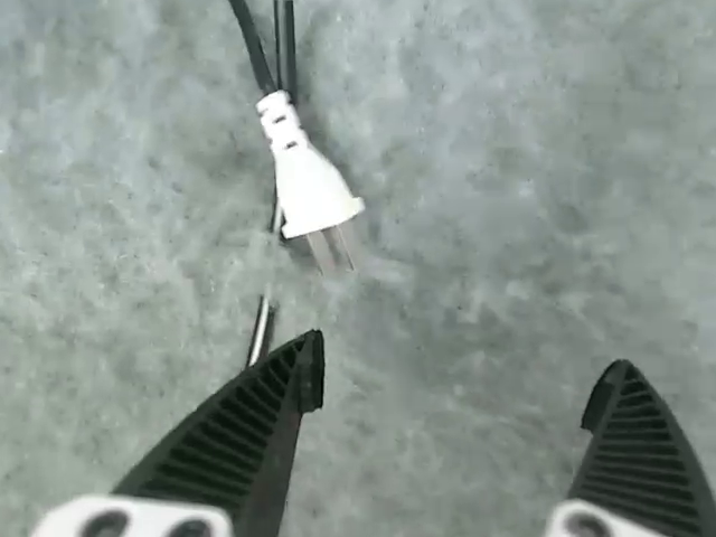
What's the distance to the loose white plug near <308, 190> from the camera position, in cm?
about 13.7 cm

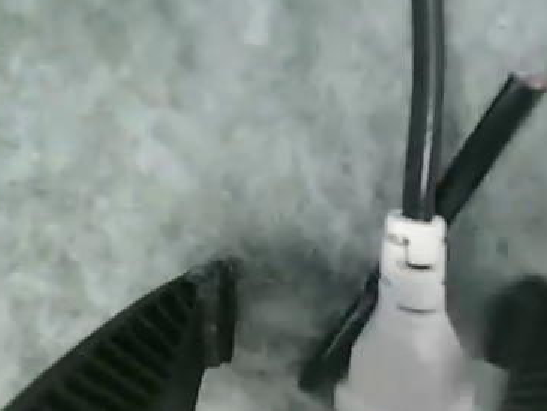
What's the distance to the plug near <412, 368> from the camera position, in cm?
about 10.6 cm

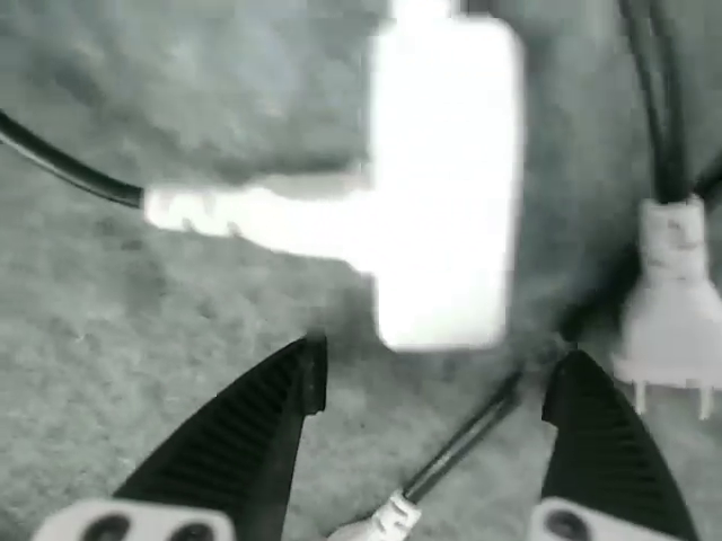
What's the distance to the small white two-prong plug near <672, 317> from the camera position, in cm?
about 9.8 cm

